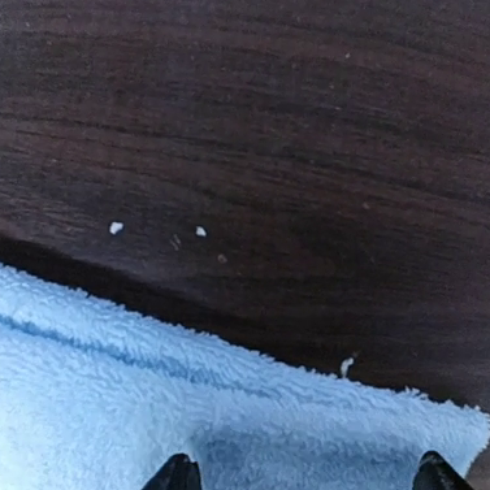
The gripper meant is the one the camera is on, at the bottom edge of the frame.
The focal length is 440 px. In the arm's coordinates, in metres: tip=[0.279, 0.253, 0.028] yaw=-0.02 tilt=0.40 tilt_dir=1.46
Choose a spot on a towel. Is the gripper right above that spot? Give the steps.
Towel: at (34, 399)
Going straight down, the gripper lands at: (305, 468)
Offset right in the image ≈ -0.068 m
Offset up in the image ≈ 0.016 m
Image right, in the arm's axes = (cos(yaw), sin(yaw)) = (cos(-0.02), sin(-0.02)) = (1.000, -0.020)
Image up, in the arm's axes = (-sin(yaw), cos(yaw)) = (0.020, 1.000)
Move = offset right * image right + offset up * image up = -0.068 * (1.000, -0.020) + 0.016 * (0.020, 1.000) = (-0.068, 0.017) m
Target = tip + move = (0.279, 0.253) + (-0.068, 0.017) = (0.211, 0.270) m
Length of the move = sqrt((-0.068)^2 + 0.017^2) = 0.070 m
Lined up (within 0.02 m)? 0.070 >= 0.02, so no
